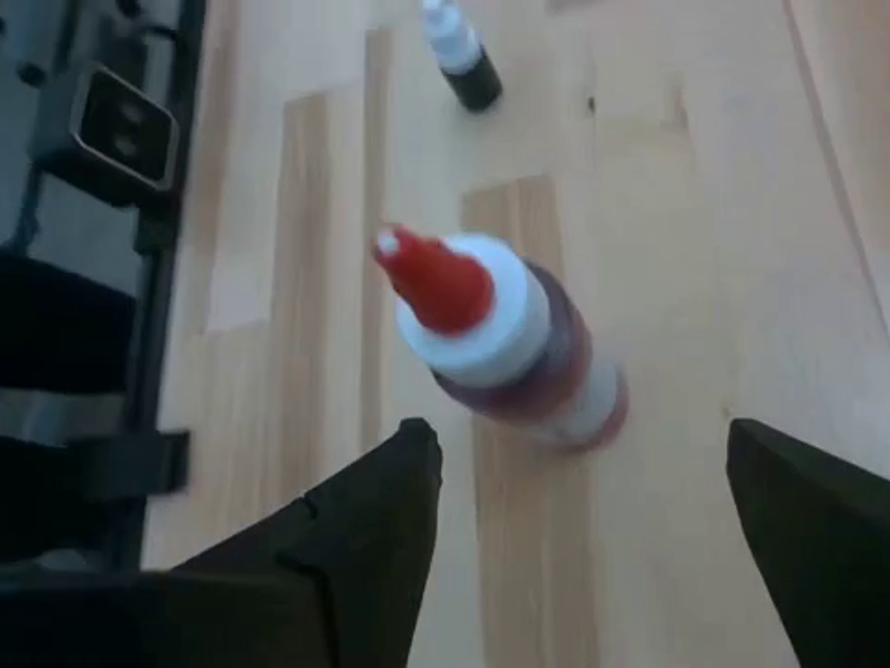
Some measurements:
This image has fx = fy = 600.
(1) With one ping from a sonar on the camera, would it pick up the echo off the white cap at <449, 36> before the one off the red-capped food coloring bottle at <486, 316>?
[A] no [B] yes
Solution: A
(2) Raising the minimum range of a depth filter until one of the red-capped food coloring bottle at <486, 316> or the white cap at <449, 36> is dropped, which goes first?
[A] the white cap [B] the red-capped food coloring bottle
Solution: B
